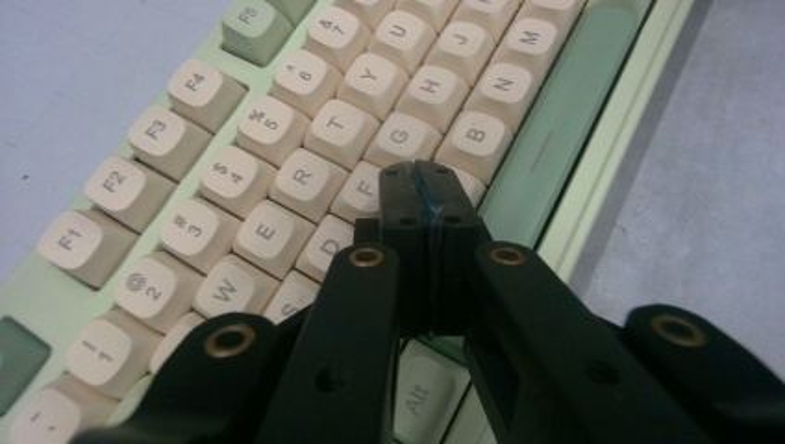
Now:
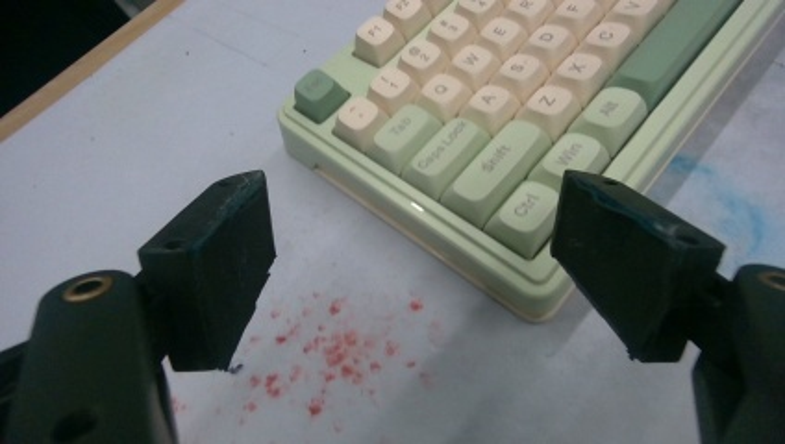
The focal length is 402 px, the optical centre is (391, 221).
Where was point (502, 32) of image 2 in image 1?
[269, 234]
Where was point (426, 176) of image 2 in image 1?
out of view
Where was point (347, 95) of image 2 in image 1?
[43, 355]
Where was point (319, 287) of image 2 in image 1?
out of view
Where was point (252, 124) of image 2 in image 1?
out of view
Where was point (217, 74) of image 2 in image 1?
out of view
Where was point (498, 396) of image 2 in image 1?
out of view
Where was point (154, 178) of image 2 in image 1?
out of view
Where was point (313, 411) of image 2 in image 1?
out of view
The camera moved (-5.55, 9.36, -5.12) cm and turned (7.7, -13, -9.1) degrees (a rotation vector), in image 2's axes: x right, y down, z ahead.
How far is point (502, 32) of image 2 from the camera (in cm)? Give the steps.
Match in image 1: (269, 234)
Lens distortion: small
Without the rotation = (269, 234) rotated by (-7.7, 13, 9.1) degrees = (358, 275)
Disparity in y = 275 - 32 = 243 px
Pixels from centre = 275 - 221 = 54 px
Depth = (focal length * move down - pixels from centre * move ahead) / disparity = (402 * 9.36 - 54 * (-5.12)) / 243 = (3762.72 - (-276.48)) / 243 = 4039.2 / 243 = 16.6 cm
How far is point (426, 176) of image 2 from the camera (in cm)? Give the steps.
Match in image 1: out of view, so can't triangulate
Depth by eye ~ 13.9 cm
